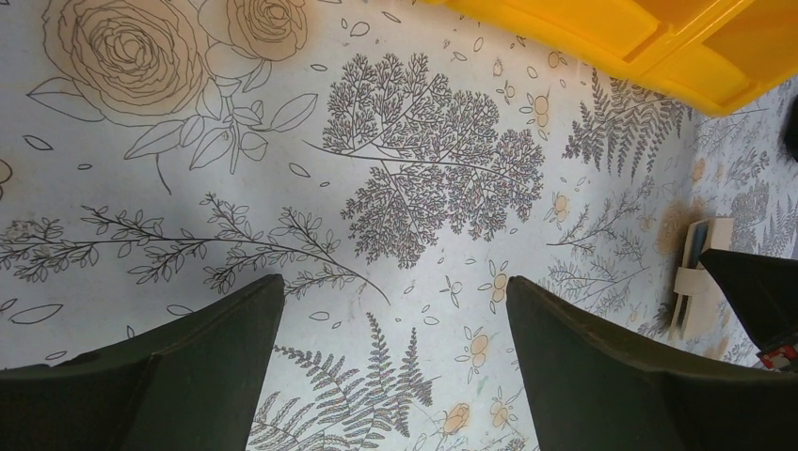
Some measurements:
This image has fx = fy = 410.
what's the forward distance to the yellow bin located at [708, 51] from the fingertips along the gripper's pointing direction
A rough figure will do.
12 centimeters
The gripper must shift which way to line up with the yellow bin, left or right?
Right
